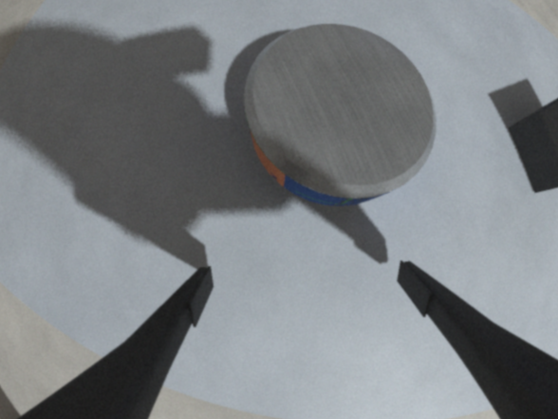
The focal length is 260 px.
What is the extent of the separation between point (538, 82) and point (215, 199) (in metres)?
0.29

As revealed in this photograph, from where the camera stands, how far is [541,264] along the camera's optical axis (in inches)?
4.80

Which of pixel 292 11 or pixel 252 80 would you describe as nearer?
pixel 252 80

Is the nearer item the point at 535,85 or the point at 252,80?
the point at 252,80

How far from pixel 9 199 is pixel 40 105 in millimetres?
75

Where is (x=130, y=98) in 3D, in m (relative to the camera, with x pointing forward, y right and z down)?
(0.131, -0.089, -0.065)

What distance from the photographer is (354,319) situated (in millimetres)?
120

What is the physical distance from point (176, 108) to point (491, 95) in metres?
0.21

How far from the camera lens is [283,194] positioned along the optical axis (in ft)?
0.41

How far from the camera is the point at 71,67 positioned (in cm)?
13.4

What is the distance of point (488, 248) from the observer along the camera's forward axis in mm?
123

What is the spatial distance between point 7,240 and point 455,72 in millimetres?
345

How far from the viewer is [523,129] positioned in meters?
0.12

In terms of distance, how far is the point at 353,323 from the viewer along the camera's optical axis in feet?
0.39

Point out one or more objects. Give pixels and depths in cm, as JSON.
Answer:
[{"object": "can", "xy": [338, 114], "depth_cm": 9.4}, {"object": "block", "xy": [551, 143], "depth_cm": 9.8}]

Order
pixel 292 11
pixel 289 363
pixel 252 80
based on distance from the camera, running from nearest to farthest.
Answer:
pixel 252 80, pixel 289 363, pixel 292 11

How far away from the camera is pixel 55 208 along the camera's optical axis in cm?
12.4

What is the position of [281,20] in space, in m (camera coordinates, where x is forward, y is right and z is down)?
(0.137, 0.002, -0.119)
